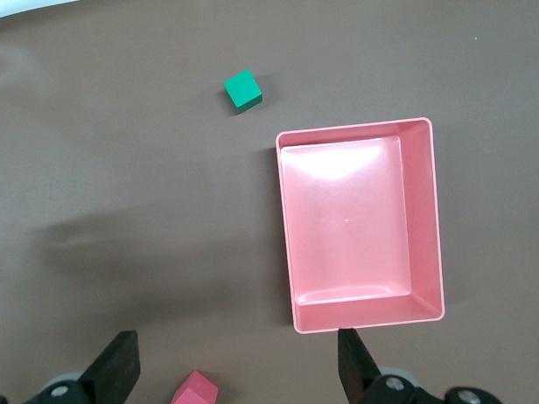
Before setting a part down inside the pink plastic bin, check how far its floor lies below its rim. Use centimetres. 9.3
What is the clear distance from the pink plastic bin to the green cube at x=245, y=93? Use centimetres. 7.6
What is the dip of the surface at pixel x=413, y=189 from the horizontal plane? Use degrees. 85
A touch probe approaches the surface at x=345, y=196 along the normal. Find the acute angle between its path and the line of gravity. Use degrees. 0
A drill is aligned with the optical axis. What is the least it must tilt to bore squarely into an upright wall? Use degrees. 87
